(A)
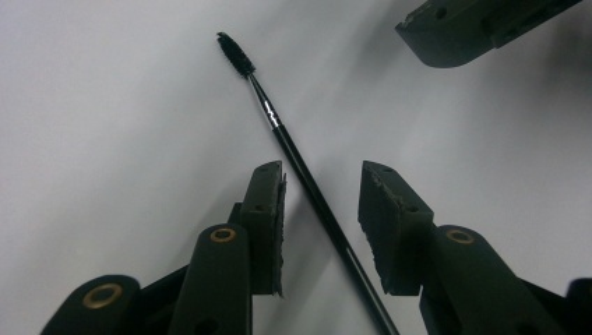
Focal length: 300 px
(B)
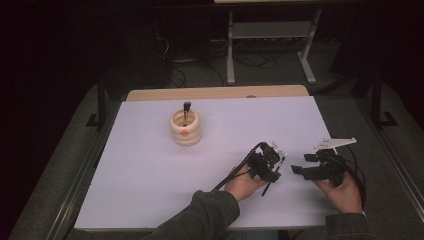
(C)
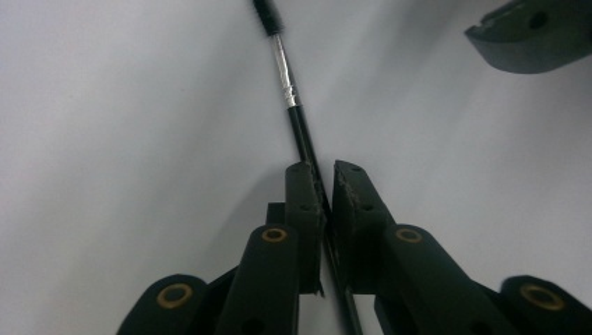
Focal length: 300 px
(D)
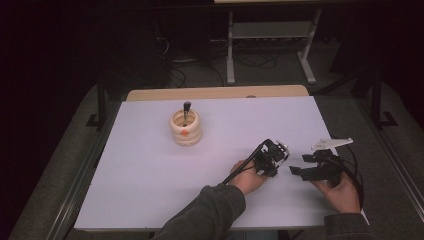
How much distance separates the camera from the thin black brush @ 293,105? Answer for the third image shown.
The distance from the camera to the thin black brush @ 293,105 is 117 millimeters.
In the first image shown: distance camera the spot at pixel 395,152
The camera is separated from the spot at pixel 395,152 by 139 millimeters.
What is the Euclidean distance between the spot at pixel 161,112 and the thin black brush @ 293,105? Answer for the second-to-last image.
The distance of the spot at pixel 161,112 from the thin black brush @ 293,105 is about 51 millimeters.
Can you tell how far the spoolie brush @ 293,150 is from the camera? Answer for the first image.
Along the camera's viewing axis, the spoolie brush @ 293,150 is 133 millimeters out.
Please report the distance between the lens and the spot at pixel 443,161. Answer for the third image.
The depth of the spot at pixel 443,161 is 118 millimeters.
